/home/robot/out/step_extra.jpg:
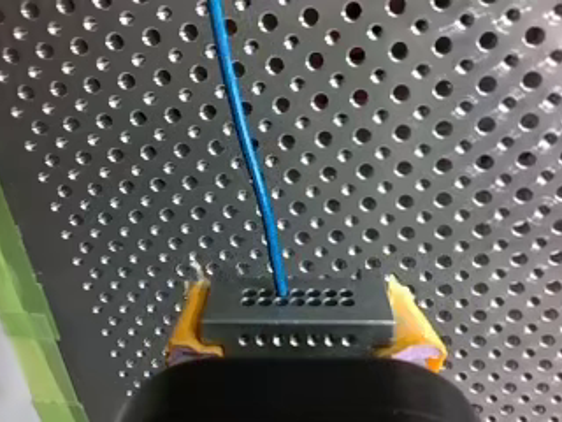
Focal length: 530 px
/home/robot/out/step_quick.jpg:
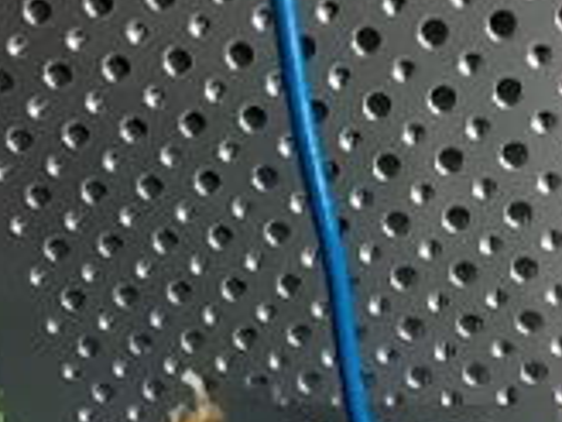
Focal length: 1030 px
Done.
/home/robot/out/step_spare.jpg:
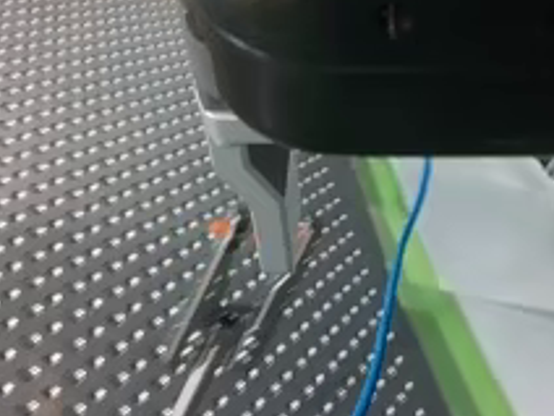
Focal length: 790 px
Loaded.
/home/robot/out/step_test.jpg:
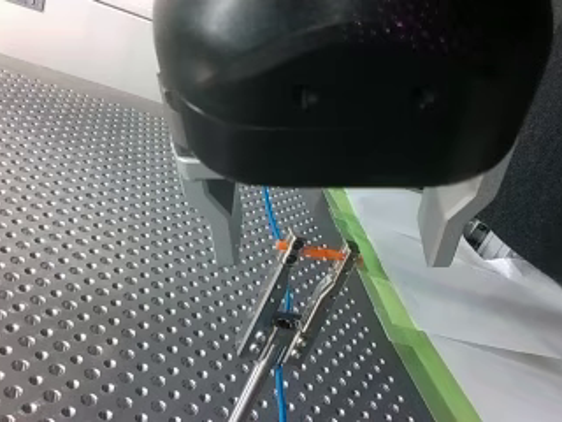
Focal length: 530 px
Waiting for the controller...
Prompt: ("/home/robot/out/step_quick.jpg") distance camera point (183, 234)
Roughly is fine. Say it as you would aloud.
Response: thirty-six centimetres

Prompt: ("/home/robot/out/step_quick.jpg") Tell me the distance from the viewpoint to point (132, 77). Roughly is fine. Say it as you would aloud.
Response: thirty-four centimetres

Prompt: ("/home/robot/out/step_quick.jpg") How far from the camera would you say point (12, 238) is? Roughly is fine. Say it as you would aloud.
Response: thirty-seven centimetres

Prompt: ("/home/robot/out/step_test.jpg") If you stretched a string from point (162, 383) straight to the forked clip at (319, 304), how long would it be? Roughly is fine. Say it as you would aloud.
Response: seventeen centimetres

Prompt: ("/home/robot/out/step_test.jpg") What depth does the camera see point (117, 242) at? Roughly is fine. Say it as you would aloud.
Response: forty-five centimetres

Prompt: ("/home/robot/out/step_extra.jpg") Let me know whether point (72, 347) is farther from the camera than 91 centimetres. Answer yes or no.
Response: no

